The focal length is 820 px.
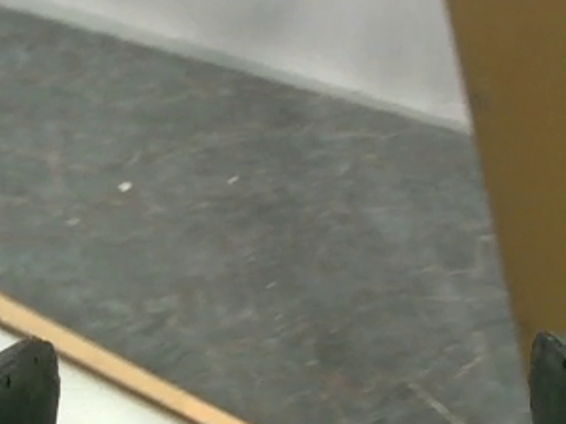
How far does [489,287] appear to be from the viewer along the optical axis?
78.2cm

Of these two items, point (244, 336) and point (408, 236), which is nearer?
point (244, 336)

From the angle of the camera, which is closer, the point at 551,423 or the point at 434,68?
the point at 551,423

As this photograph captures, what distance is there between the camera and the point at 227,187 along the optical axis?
26.53 inches

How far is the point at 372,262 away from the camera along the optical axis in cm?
71.6

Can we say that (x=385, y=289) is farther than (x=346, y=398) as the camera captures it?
Yes

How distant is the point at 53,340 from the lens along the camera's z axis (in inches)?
20.31

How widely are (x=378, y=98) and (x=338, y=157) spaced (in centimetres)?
10.9

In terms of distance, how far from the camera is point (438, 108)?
87.2 centimetres

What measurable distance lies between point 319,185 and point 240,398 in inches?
8.96

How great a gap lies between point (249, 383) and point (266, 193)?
176 mm

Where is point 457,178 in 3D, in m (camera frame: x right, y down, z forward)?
(0.181, -0.034, 0.843)

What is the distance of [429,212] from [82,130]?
0.34 meters

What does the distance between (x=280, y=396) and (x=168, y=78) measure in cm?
28.8

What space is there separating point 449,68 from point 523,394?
333 millimetres

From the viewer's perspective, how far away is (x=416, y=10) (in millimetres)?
760

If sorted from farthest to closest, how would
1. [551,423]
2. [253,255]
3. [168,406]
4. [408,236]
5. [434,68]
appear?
[434,68], [408,236], [253,255], [168,406], [551,423]

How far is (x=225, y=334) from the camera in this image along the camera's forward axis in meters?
0.60

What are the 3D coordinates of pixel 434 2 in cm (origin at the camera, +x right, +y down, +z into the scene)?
(14.0, -19.2, 75.7)

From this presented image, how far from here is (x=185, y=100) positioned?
70.1 centimetres

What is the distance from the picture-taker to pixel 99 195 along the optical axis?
605mm

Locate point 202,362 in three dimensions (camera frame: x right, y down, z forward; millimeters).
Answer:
(-57, 108, 578)

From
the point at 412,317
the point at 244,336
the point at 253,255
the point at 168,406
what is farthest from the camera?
the point at 412,317
